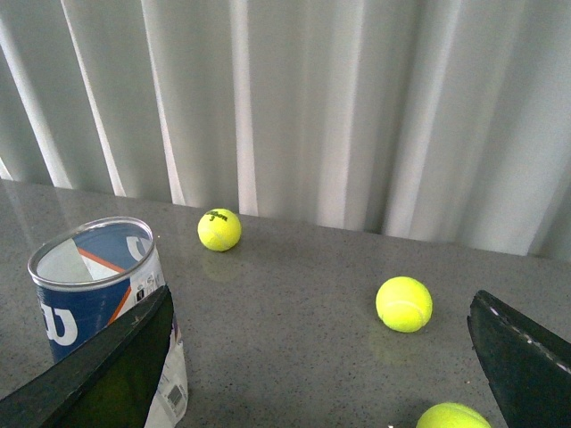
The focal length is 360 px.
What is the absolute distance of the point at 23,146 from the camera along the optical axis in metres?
0.76

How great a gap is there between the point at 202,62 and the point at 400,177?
1.245 ft

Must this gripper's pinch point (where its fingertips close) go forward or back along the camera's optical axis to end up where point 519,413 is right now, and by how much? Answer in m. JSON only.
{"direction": "back", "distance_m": 0.019}

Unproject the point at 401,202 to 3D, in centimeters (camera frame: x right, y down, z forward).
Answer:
(19.9, -2.7, 61.1)

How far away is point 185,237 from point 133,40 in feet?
1.10

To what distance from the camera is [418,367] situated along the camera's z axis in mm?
406

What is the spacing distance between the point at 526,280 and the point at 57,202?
870mm

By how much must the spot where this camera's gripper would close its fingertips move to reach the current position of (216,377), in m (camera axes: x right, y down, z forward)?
(-0.085, 0.153, 0.290)

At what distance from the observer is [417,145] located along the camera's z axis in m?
0.55

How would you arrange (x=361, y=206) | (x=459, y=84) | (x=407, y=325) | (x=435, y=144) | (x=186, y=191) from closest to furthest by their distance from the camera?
(x=407, y=325)
(x=459, y=84)
(x=435, y=144)
(x=361, y=206)
(x=186, y=191)

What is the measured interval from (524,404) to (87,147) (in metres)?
0.81

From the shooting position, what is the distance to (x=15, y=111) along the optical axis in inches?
27.94

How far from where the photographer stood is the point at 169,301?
0.327ft

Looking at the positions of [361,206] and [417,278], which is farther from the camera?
[361,206]

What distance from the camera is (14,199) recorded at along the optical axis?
727mm

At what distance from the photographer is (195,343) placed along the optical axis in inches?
16.88

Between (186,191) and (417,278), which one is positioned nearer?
(417,278)

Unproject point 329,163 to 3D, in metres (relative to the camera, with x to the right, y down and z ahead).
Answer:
(0.075, -0.095, 0.613)

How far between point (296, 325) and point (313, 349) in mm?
42

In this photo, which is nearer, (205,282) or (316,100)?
(205,282)

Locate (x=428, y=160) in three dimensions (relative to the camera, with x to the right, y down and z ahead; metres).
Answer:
(0.223, -0.091, 0.553)

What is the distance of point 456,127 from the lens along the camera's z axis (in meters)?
0.53

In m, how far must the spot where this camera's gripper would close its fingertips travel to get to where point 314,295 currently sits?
0.42

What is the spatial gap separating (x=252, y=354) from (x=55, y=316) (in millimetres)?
248

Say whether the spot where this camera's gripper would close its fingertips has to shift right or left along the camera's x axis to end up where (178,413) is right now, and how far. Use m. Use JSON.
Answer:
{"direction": "left", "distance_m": 0.106}

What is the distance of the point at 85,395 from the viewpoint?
0.07 m

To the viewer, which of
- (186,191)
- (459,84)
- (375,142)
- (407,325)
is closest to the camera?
(407,325)
